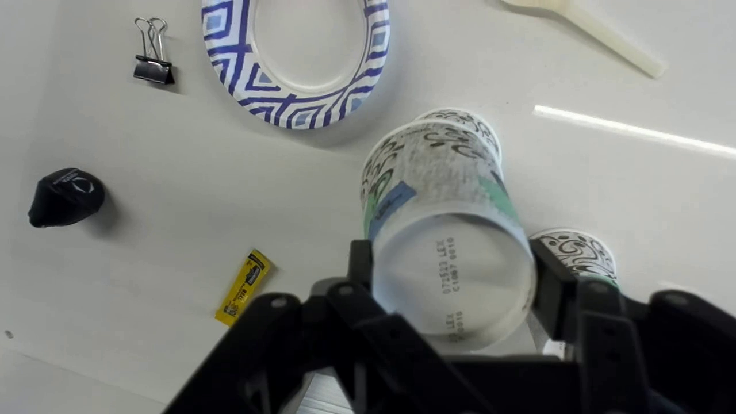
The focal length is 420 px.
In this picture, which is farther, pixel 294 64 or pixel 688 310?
pixel 294 64

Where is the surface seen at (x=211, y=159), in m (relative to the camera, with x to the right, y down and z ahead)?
(-0.158, -0.050, 0.417)

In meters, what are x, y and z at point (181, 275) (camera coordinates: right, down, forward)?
(-0.217, 0.075, 0.482)

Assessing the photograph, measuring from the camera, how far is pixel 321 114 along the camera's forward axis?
338mm

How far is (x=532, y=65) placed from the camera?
1.056 feet

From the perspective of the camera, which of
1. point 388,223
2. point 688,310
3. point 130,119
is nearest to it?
point 688,310

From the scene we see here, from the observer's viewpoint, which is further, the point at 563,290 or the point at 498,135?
the point at 498,135

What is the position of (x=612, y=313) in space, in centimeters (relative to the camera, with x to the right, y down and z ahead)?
(6.3, 2.7, 11.0)

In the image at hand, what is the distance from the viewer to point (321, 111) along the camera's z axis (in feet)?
1.115

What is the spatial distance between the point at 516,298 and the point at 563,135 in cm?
22.8

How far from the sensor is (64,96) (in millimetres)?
431

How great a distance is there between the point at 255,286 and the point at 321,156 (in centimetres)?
16.5

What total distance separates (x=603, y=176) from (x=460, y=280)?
0.815 feet

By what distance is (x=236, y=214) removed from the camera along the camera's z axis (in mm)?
433

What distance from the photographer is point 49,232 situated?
0.508 m

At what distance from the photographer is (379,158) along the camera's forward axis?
0.729ft

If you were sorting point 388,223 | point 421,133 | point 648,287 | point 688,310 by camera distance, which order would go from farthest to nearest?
point 648,287
point 421,133
point 388,223
point 688,310

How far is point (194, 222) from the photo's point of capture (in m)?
0.450

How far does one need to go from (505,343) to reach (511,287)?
0.972ft

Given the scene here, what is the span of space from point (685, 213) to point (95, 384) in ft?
2.379

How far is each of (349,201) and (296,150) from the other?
68 millimetres

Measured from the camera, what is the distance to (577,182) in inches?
13.61

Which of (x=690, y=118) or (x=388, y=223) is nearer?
(x=388, y=223)
